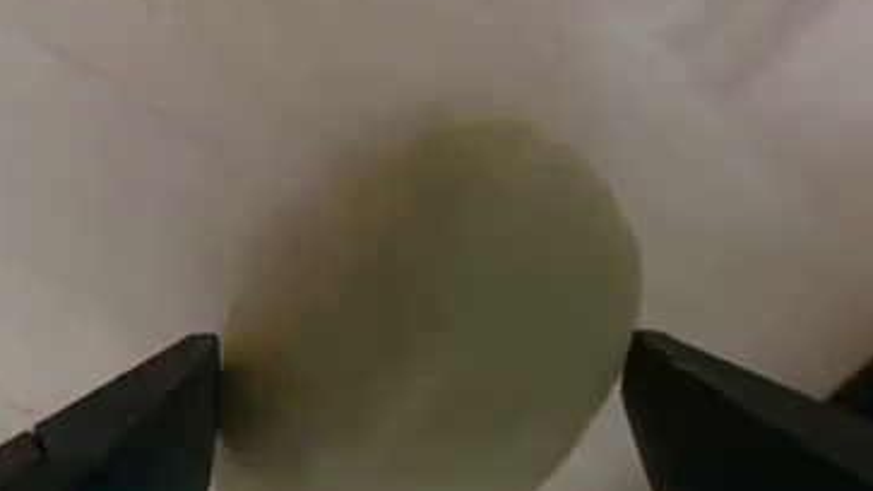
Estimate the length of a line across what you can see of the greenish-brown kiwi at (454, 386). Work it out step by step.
Physical size ≈ 5.7 cm
Edges: (299, 222), (542, 479)
Size in the image = √((542 - 299)² + (479 - 222)²) = 354 px
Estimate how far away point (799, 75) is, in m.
0.129
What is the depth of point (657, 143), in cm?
13.0
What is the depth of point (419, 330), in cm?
11.1
